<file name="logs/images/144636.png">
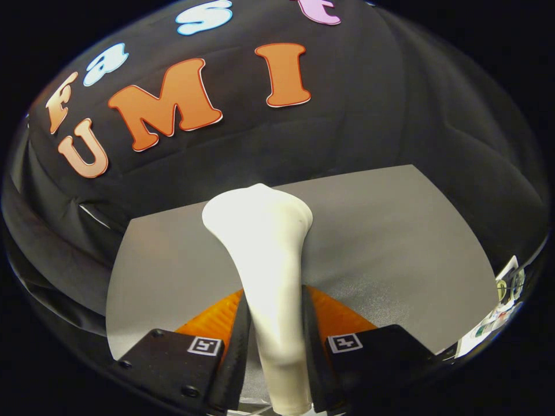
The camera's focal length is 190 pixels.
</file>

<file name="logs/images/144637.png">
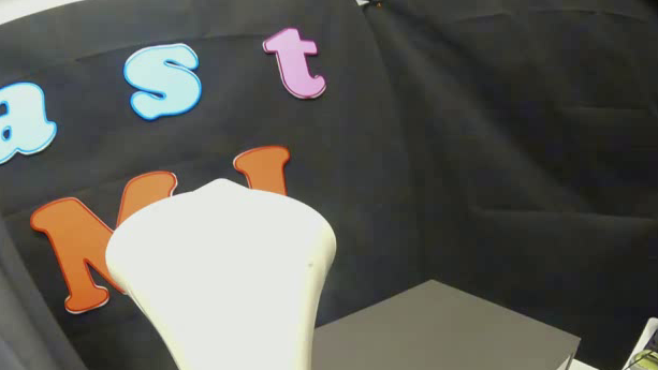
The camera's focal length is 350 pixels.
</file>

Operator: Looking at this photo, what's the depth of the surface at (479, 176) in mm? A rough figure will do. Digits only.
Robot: 1169
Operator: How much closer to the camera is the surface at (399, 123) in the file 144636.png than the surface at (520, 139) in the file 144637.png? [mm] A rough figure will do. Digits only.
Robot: 324
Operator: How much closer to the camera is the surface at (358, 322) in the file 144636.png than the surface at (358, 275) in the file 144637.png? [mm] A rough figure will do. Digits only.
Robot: 1089
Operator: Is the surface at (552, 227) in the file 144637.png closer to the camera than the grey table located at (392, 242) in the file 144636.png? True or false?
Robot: false
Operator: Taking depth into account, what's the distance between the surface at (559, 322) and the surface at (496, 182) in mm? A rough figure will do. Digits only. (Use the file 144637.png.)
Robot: 584
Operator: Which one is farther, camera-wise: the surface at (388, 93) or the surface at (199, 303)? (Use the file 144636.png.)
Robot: surface at (388, 93)
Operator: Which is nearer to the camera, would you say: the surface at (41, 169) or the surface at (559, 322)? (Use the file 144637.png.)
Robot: surface at (41, 169)
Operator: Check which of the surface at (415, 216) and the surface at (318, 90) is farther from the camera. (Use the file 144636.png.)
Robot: surface at (318, 90)
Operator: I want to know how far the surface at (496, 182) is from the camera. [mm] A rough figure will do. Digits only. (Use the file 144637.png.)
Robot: 1122
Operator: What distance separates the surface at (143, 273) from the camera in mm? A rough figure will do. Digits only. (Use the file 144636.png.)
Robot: 169
